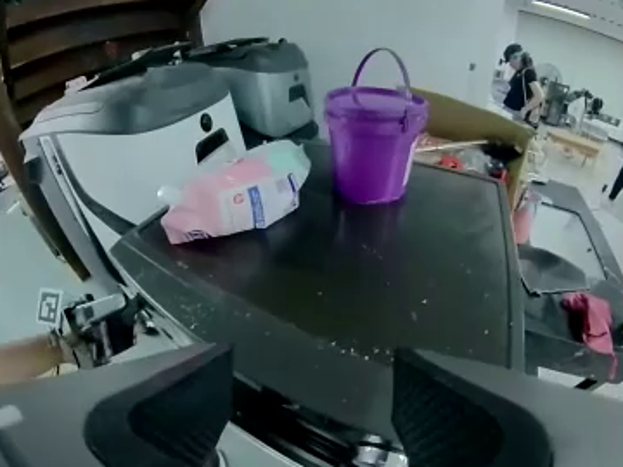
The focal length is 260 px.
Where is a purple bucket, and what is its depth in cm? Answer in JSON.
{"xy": [376, 125], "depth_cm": 34.5}
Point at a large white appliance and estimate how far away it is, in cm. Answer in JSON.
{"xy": [102, 149], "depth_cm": 48.5}
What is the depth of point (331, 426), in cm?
21.2
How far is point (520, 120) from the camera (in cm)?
198.8
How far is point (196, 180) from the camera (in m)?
0.33
